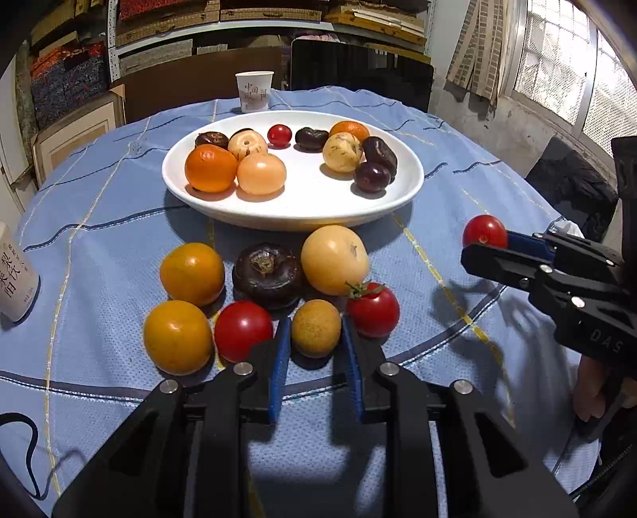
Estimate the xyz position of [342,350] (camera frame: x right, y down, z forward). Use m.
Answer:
(0.014, 0.045, 0.121)

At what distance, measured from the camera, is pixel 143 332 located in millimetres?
93

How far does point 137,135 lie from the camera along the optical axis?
13.24 inches

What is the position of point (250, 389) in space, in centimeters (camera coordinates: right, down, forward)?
(-2.1, 4.1, 7.1)

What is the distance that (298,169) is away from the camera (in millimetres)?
236

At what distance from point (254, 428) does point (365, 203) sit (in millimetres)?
184

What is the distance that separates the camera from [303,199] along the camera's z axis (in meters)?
0.201

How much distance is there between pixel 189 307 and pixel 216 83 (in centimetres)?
127.8

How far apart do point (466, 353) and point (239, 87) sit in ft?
1.668

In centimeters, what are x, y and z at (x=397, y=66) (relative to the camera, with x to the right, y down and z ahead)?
(49.9, -118.6, 106.6)

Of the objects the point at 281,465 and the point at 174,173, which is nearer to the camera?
the point at 281,465

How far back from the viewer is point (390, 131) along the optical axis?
385 mm

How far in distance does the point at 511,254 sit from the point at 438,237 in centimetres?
10.6

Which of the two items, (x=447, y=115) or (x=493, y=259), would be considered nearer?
(x=493, y=259)

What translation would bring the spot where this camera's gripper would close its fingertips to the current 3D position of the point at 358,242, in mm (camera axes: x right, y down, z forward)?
(26, -47, 13)

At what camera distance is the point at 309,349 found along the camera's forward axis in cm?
11.0

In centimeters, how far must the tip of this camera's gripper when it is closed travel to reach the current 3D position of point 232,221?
8.5

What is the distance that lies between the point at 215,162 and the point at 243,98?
0.308 metres

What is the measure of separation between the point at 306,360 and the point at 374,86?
1523 mm

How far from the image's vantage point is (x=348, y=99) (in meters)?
0.512

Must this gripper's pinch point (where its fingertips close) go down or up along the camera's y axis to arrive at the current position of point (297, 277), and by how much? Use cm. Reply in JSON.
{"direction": "up", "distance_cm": 2.7}

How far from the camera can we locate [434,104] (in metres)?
1.343

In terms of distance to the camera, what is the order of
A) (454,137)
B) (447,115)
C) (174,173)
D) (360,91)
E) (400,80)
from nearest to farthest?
(174,173)
(454,137)
(360,91)
(400,80)
(447,115)

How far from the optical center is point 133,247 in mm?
160

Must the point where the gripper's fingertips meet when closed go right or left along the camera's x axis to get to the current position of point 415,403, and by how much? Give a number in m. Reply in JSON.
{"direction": "right", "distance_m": 0.030}

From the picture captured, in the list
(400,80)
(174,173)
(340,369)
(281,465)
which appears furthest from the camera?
(400,80)
